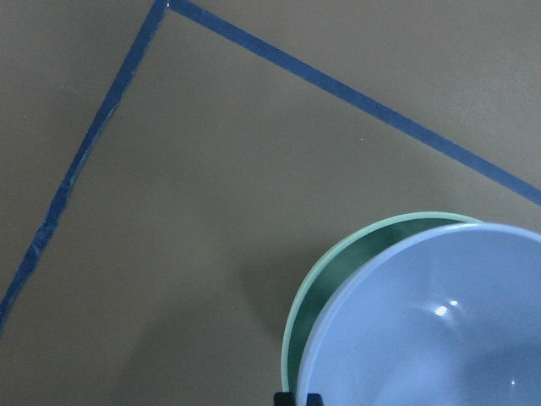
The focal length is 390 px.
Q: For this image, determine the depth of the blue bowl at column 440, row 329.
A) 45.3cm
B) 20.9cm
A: B
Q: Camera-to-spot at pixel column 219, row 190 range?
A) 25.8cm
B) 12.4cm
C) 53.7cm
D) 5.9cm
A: A
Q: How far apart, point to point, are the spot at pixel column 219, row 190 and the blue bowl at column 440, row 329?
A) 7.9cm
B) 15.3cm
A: B
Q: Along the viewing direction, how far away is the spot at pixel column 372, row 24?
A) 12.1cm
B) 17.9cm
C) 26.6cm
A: C
